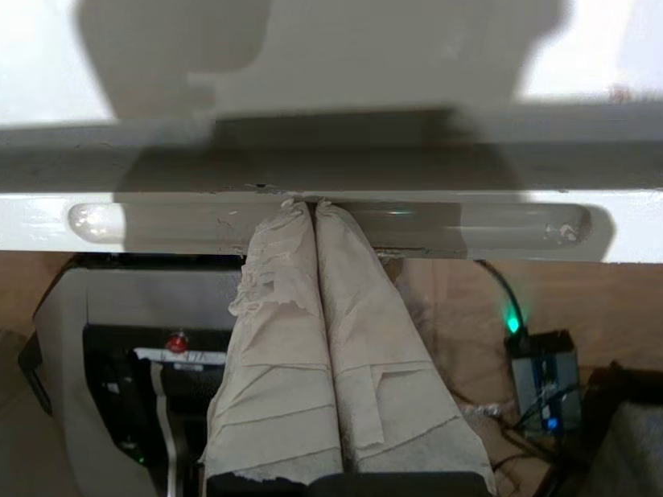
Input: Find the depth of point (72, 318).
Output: 64.0 cm
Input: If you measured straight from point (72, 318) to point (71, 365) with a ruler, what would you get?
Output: 9.1 cm
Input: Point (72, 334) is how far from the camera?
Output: 65.8 cm
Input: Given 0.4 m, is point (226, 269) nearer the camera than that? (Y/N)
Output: N
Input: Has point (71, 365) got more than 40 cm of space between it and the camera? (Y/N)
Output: Y
